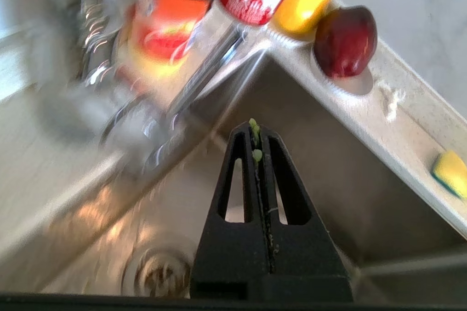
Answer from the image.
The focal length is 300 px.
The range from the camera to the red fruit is 39 cm.
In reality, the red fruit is 8 cm wide.
